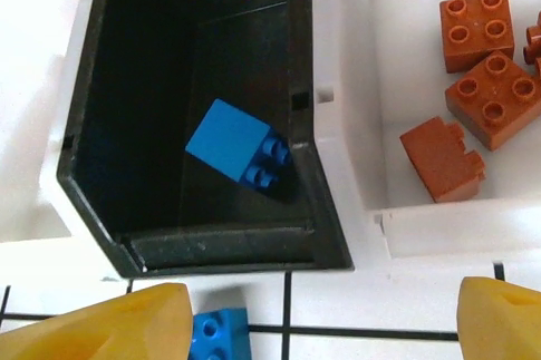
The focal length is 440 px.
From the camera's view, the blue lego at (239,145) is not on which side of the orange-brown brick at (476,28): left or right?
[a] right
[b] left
a
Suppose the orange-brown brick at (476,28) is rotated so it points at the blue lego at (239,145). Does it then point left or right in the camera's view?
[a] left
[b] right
a
